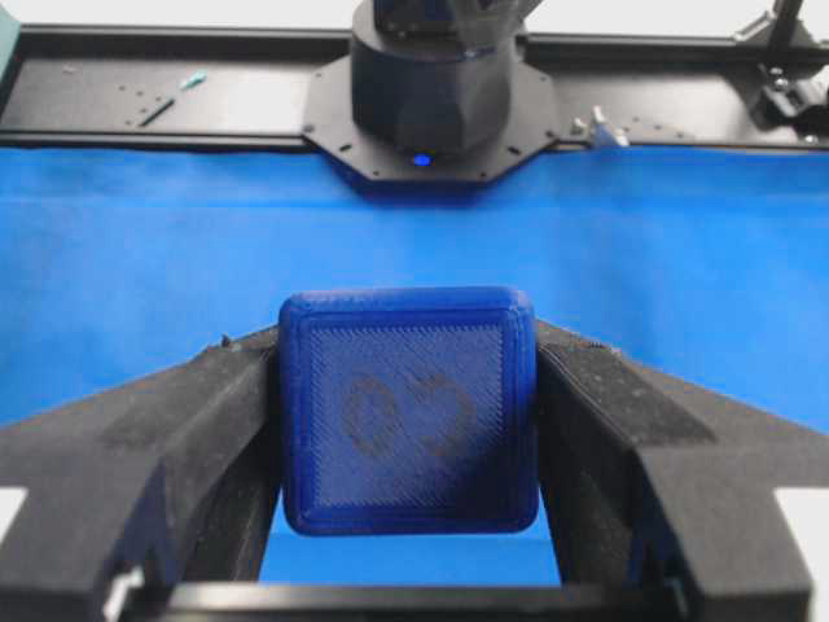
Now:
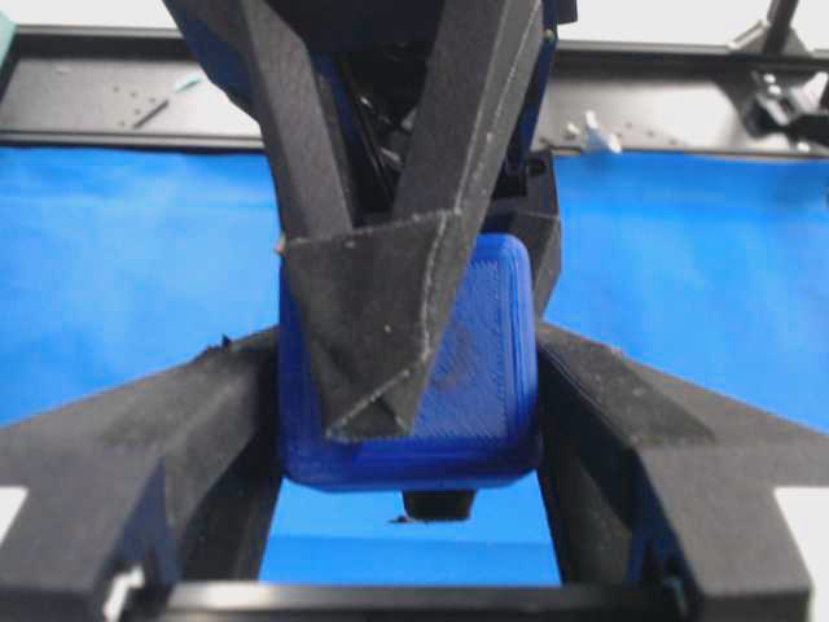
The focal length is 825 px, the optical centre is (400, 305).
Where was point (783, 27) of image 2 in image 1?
[790, 19]
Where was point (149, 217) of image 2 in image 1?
[156, 215]
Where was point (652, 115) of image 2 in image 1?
[659, 109]
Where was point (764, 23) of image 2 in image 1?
[771, 15]
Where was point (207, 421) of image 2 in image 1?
on the gripper
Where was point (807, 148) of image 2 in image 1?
[815, 140]
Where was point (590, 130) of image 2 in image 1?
[597, 124]
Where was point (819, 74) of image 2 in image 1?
[826, 66]
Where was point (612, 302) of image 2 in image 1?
[620, 297]
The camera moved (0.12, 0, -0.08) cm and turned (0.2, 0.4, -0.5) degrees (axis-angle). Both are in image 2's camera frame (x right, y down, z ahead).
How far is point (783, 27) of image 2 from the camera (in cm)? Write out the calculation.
In image 1: (790, 19)
Lens distortion: small
Corrected for the turn = (790, 19) rotated by (-0.2, -0.4, 0.5) degrees = (785, 27)
Shift in x = 785 − 783 = 2 px, too small to triangulate
Depth ≈ 74.1 cm
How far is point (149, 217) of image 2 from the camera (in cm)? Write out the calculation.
In image 1: (156, 215)
Lens distortion: small
Corrected for the turn = (156, 215) rotated by (-0.2, -0.4, 0.5) degrees = (151, 216)
Shift in x = 151 − 149 = 2 px, too small to triangulate
Depth ≈ 61.0 cm
